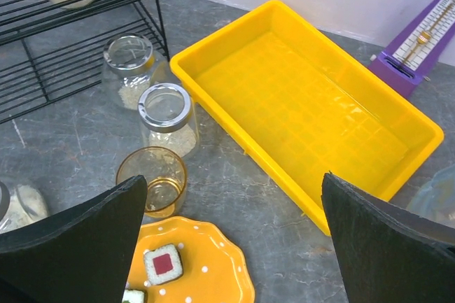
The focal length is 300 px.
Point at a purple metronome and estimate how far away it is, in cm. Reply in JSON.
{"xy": [404, 61], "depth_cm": 48.6}
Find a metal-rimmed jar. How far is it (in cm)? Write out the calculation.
Pixel: (166, 105)
Edges: (140, 124), (195, 118)
Size in the image = √((195 - 140)² + (124 - 118)²) = 55 px
Physical size ≈ 7.1 cm
Distance = focal length · physical size / size in the image = 300 · 7.1 / 55 = 38.7 cm
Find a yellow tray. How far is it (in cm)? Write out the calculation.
Pixel: (318, 120)
Edges: (229, 24), (394, 193)
Size in the image = √((394 - 229)² + (193 - 24)²) = 236 px
Physical size ≈ 37.0 cm
Distance = focal length · physical size / size in the image = 300 · 37.0 / 236 = 47.0 cm
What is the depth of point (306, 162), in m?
0.48
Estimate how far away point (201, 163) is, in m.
0.47
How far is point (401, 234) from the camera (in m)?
0.08
